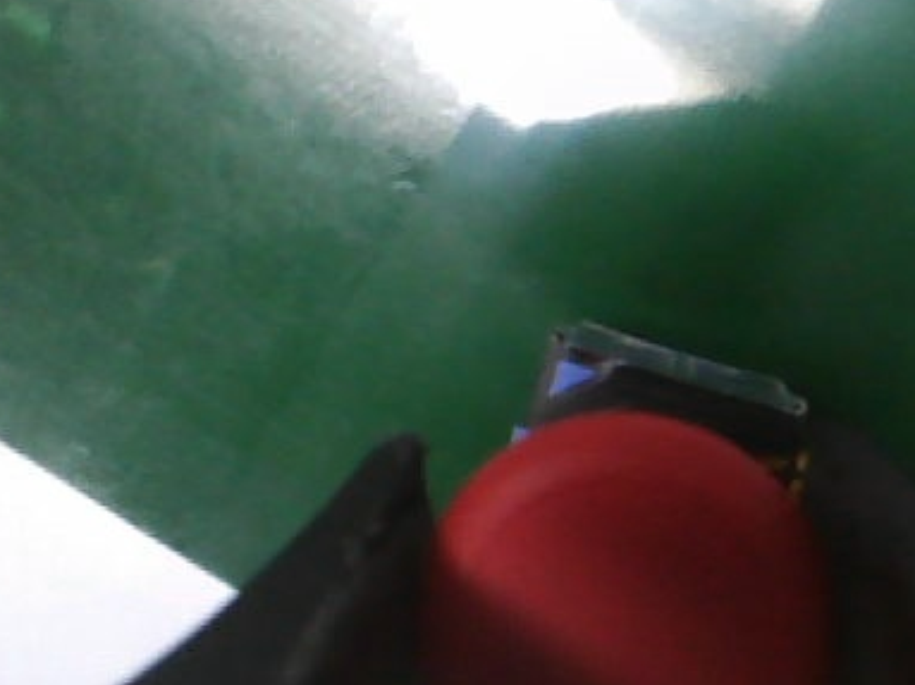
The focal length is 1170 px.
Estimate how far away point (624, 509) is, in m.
0.091
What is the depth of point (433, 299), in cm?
18.6
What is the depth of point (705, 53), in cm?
18.3
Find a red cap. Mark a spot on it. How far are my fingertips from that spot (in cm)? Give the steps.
Where the fingertips would meet: pixel (644, 526), depth ≈ 11.7 cm
Red cap: pixel (627, 602), depth ≈ 9.0 cm
Forward = object depth − fingertip depth = 9.0 − 11.7 = -2.7 cm
Right of the fingertips ≈ -0.2 cm
Down from the fingertips ≈ -0.1 cm
Total distance = √(forward² + right² + down²) = √((-2.7)² + (-0.2)² + (-0.1)²) = 2.7 cm
